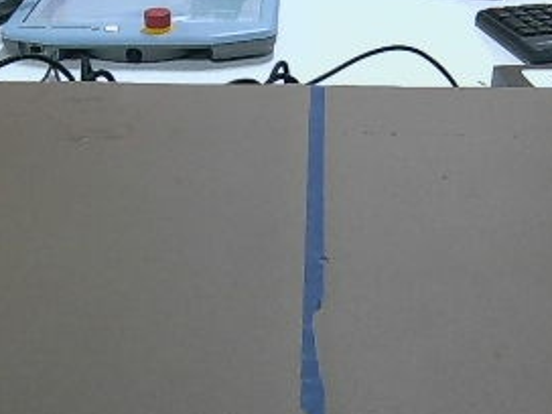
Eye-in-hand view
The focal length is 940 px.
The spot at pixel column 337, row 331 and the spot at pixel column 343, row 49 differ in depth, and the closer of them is the spot at pixel column 337, row 331.
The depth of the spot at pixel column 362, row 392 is 0.395 m.
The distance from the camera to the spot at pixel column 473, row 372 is 0.408 m.
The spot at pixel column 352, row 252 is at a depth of 0.487 m.
